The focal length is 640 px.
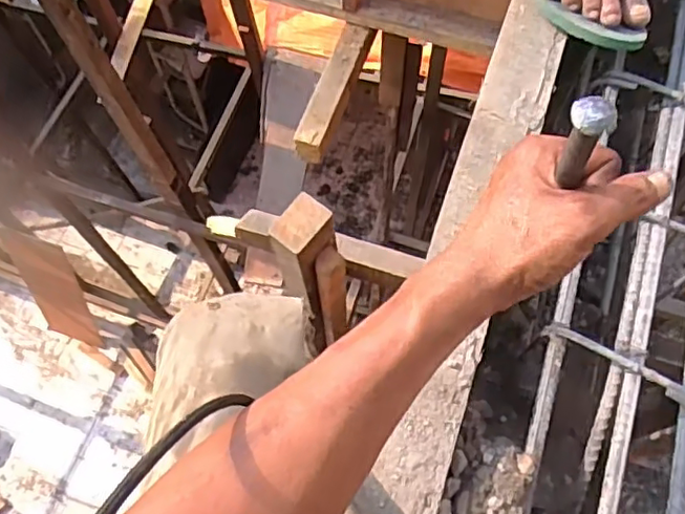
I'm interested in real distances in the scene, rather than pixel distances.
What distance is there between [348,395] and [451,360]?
22.7cm

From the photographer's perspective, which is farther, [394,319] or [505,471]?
[505,471]

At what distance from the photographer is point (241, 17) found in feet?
7.21

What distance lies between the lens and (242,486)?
0.888 feet

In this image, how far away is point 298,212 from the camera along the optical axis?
2.552 ft

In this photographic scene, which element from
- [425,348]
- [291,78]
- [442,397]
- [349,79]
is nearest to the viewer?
[425,348]

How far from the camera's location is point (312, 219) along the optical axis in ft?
2.55

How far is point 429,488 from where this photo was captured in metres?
0.48

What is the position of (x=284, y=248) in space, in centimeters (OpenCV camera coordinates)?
(-7.0, -1.1, 77.6)

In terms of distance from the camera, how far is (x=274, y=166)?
7.664 ft

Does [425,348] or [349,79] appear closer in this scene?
[425,348]

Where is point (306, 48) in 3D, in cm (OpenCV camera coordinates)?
(-13.4, -78.3, 241.6)

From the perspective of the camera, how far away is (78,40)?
4.592 ft

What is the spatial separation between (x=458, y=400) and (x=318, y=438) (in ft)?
0.78

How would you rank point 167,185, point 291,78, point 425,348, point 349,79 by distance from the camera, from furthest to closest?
point 291,78
point 167,185
point 349,79
point 425,348

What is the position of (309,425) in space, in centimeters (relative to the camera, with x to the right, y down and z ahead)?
(-1.5, 7.7, 29.4)

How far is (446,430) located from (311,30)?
2159 mm

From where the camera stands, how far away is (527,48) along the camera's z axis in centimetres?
63.7

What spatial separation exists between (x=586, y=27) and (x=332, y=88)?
1.778ft

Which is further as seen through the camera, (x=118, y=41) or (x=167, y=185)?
(x=118, y=41)

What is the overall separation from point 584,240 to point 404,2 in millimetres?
907

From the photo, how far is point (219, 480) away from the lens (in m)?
0.27
